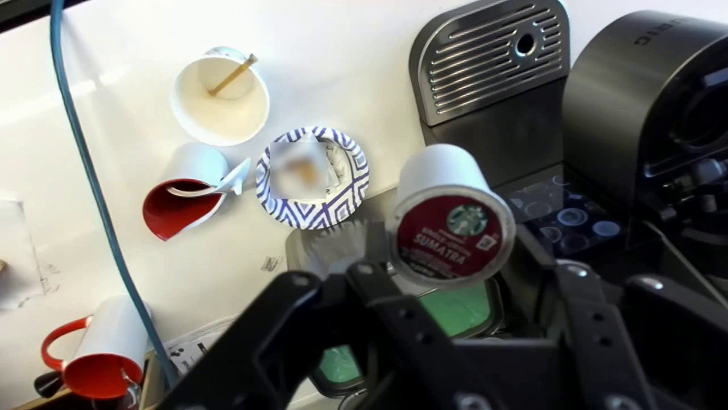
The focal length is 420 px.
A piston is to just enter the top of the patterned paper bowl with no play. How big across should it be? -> 5.4 in
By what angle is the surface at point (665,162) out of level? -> 6°
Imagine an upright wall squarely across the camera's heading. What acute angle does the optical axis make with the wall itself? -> 35°
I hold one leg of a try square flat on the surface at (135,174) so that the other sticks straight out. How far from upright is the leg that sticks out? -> 0°
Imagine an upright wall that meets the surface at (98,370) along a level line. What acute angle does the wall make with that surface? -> 59°
